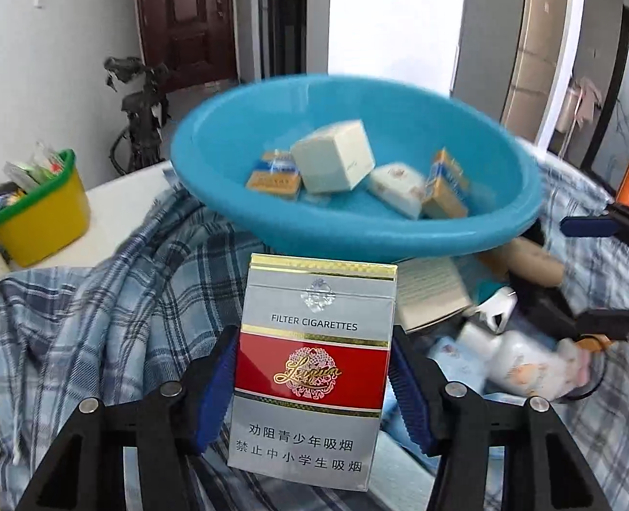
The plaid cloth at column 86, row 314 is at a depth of fifteen centimetres.
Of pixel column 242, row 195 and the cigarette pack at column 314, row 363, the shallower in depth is the cigarette pack at column 314, row 363.
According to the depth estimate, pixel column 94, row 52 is one hundred seven centimetres from the camera.
